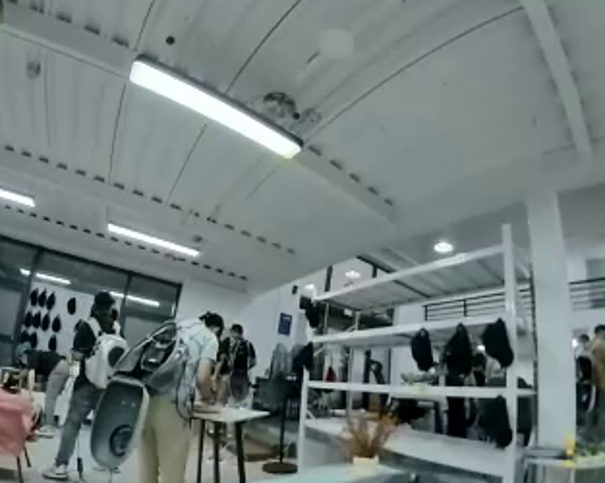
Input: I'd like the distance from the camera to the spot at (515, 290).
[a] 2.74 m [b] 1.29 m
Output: b
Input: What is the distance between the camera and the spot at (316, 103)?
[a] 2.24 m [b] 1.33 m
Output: a
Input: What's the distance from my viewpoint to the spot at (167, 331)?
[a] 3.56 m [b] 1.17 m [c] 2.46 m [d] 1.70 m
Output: d
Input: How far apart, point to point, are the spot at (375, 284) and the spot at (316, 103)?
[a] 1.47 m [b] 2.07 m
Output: a
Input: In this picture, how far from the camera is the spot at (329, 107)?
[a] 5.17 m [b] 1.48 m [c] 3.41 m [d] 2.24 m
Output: d
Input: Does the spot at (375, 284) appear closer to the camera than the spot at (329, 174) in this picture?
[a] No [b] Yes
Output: b
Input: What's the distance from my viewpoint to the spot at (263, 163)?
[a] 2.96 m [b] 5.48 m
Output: a
